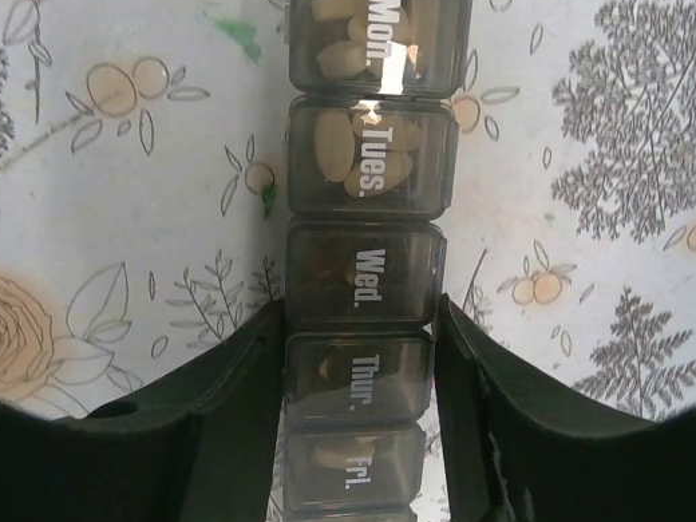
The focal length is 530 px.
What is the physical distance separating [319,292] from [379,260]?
1.7 centimetres

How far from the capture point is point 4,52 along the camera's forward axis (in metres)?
0.125

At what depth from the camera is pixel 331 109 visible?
117 mm

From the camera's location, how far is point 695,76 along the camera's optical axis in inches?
5.76

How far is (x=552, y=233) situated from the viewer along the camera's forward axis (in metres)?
0.157

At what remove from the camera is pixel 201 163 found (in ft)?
0.454

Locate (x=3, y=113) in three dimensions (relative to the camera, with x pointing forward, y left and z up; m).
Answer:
(0.129, 0.084, 0.036)

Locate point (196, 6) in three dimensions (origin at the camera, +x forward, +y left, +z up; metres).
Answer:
(0.126, 0.037, 0.062)

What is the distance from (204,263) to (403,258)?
56 millimetres

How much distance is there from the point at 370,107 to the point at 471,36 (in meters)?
0.041

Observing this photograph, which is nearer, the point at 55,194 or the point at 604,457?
the point at 604,457

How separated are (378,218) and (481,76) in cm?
5.0

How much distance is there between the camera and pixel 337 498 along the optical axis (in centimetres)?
14.6

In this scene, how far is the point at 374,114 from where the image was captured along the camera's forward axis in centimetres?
11.9

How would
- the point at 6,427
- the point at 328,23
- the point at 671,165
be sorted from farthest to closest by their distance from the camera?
the point at 671,165, the point at 328,23, the point at 6,427

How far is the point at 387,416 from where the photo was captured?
0.464ft

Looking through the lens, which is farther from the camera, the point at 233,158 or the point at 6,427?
the point at 233,158

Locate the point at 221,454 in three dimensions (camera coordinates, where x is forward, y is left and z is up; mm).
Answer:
(83, 19, -30)

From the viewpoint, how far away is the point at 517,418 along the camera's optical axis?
0.227ft

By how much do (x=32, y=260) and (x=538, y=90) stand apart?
5.69 inches

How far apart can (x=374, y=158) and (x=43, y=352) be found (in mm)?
108

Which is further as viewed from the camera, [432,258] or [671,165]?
[671,165]

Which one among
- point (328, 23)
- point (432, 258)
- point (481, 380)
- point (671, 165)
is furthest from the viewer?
point (671, 165)
